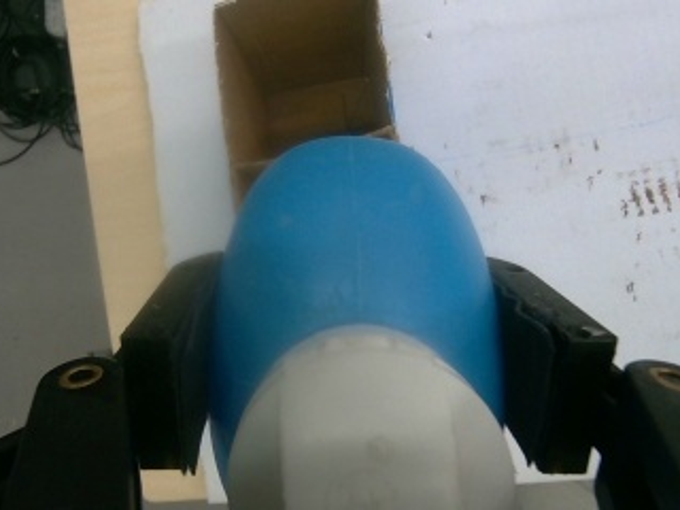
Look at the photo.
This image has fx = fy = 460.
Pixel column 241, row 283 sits 8.5 centimetres from the camera.
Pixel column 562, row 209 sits 41.9 centimetres from the camera.
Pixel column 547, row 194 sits 41.9 centimetres from the camera.
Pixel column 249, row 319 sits 8.1 centimetres from the camera.
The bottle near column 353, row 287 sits 7.8 centimetres from the camera.
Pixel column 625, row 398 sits 7.3 centimetres from the camera.
